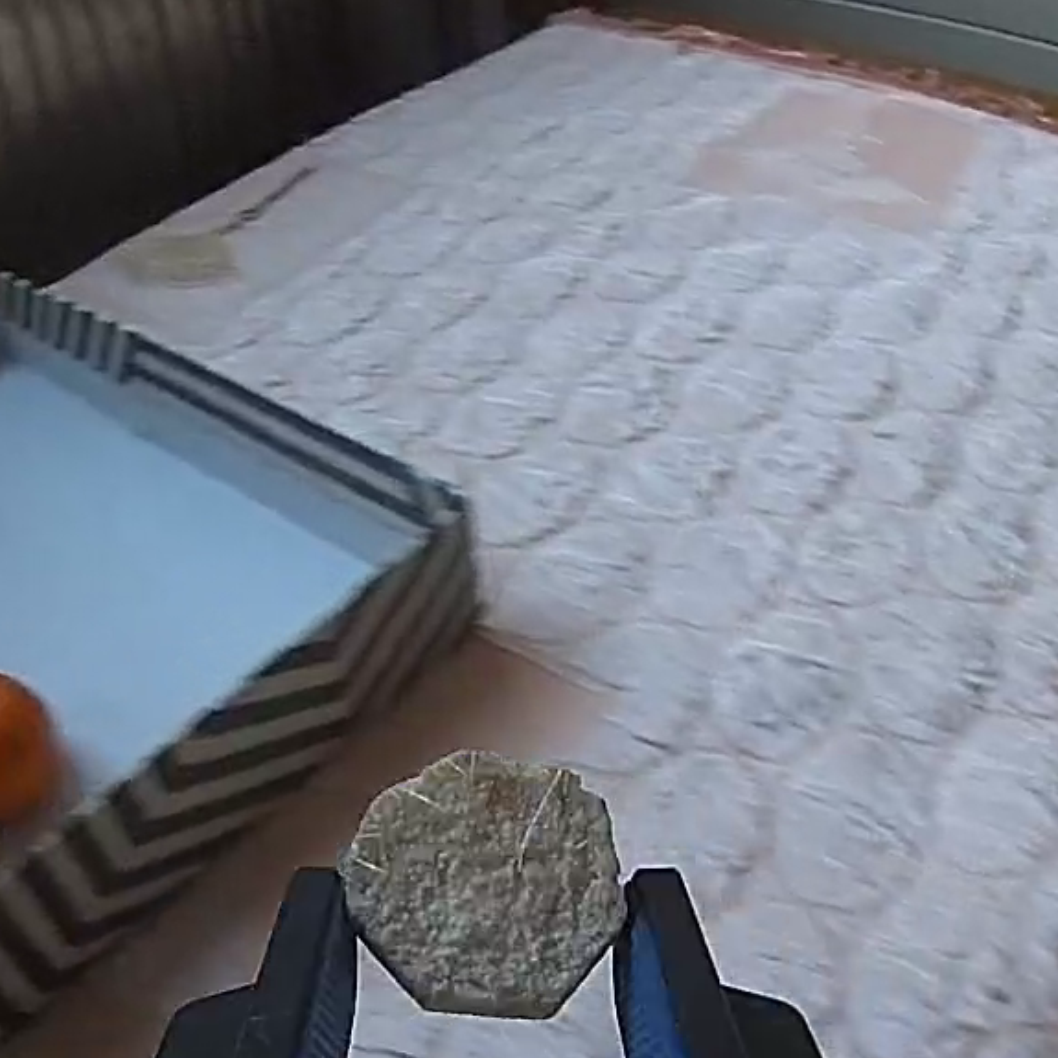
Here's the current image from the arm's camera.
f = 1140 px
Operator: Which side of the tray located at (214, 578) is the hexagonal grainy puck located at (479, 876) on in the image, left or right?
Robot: right
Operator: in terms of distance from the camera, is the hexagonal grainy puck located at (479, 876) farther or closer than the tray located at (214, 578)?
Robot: closer
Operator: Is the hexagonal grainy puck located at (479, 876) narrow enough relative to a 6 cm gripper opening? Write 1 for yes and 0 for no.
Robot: 1
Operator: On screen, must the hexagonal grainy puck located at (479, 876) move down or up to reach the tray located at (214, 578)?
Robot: up
